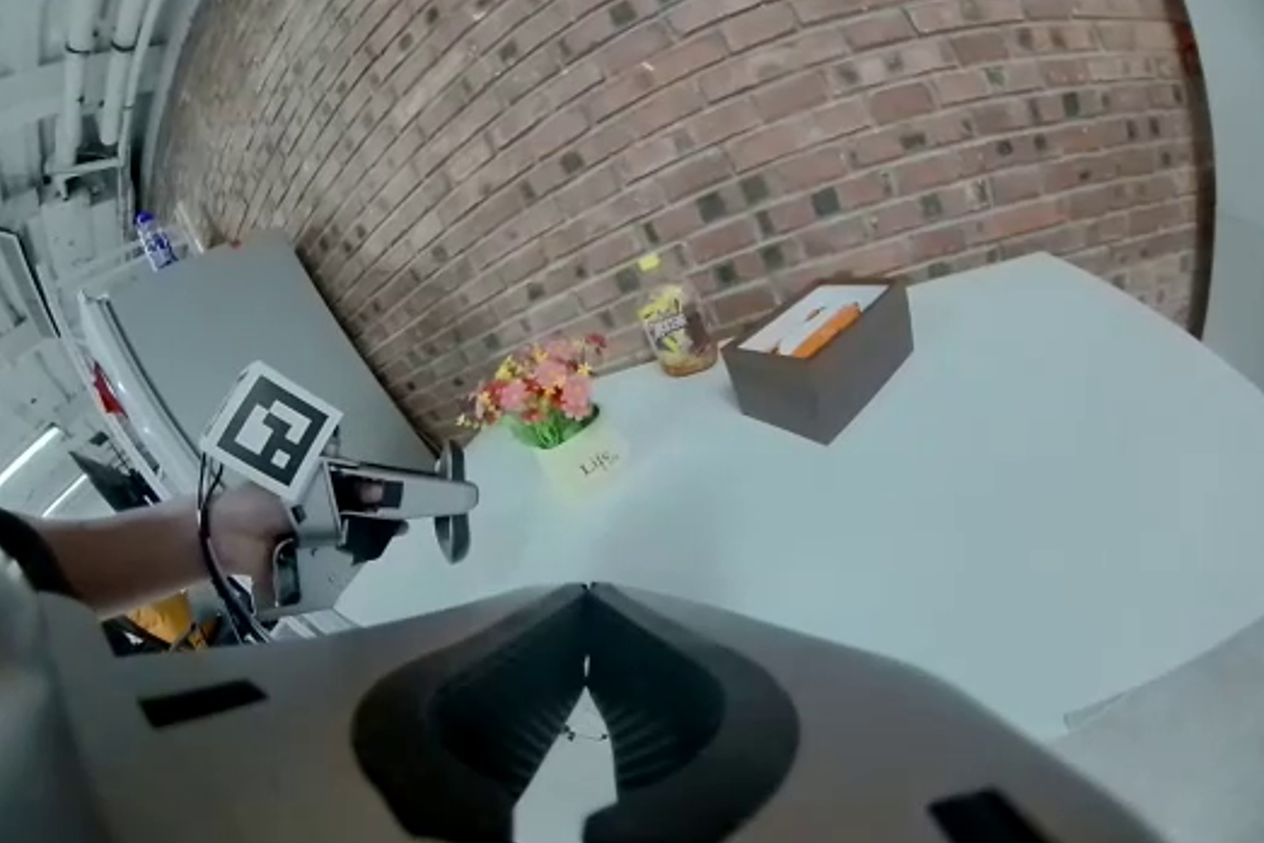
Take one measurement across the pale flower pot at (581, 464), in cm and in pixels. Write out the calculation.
Actual span: about 10.4 cm
Edges: (547, 477), (621, 441)
Apparent span = sqrt((621 - 547)^2 + (477 - 441)^2) = 82 px
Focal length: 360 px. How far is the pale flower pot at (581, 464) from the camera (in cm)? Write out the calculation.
Distance from the camera = focal length * actual span / apparent span = 360 * 10.4 / 82 = 45.7 cm
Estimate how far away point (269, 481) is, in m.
0.169
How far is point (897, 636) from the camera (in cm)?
16.8
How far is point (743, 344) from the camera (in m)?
0.406
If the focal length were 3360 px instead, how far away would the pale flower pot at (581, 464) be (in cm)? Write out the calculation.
Distance from the camera = focal length * actual span / apparent span = 3360 * 10.4 / 82 = 426.1 cm
